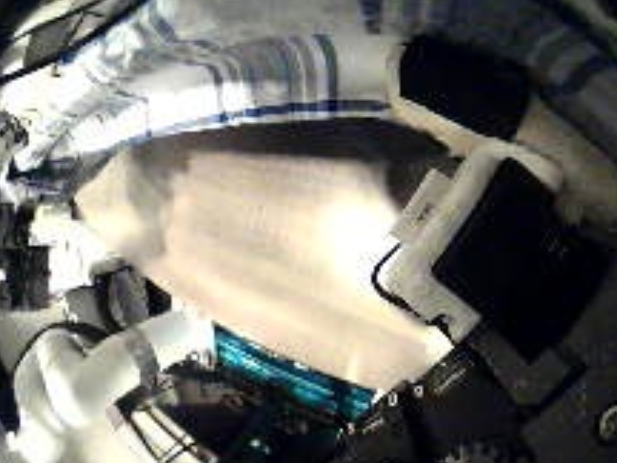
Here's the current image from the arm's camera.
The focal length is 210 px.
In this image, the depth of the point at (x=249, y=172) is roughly 212 mm.
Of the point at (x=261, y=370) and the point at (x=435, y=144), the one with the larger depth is the point at (x=261, y=370).
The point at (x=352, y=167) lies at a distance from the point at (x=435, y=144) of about 66 mm.
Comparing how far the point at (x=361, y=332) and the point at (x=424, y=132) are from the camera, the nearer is the point at (x=424, y=132).
